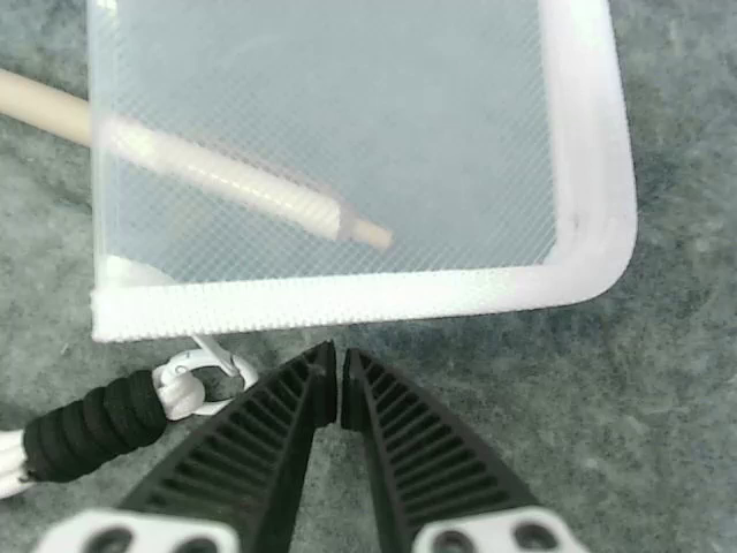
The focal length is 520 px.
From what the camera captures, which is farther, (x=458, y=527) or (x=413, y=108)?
(x=413, y=108)

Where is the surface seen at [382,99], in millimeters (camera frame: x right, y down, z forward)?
(1, -49, 144)

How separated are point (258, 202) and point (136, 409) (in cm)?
5.9

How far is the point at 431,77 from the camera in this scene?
14.5 centimetres

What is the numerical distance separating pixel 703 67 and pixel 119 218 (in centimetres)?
16.5

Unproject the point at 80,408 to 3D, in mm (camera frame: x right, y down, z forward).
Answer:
(-71, 31, 125)

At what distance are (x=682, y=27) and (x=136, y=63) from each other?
15.4 centimetres

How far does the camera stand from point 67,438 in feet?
0.401

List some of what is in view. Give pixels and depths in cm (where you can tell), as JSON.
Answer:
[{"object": "black wrap", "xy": [93, 421], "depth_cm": 12.2}, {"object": "mesh", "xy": [232, 186]}]

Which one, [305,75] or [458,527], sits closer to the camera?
[458,527]

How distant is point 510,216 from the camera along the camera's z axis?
0.465 feet

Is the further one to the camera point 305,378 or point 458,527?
point 305,378

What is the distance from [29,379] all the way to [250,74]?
0.326 ft

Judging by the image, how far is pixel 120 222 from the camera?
5.21 inches

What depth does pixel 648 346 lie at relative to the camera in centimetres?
14.0

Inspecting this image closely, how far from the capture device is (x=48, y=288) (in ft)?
0.449

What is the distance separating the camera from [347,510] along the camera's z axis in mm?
134

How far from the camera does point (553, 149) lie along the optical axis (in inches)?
5.62
